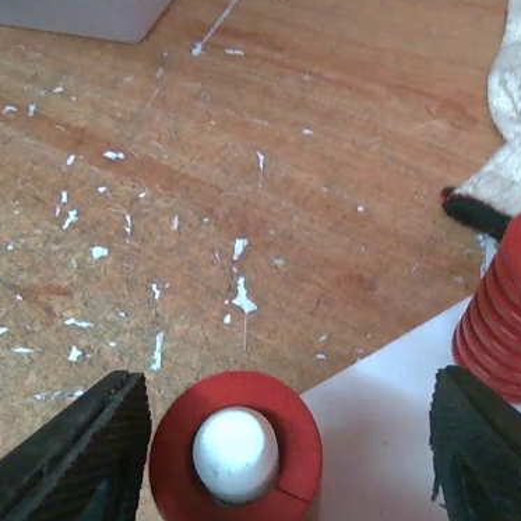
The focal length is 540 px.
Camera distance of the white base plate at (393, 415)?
145 mm
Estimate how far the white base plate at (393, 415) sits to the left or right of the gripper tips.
Right 27 mm
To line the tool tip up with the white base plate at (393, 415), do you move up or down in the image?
Down
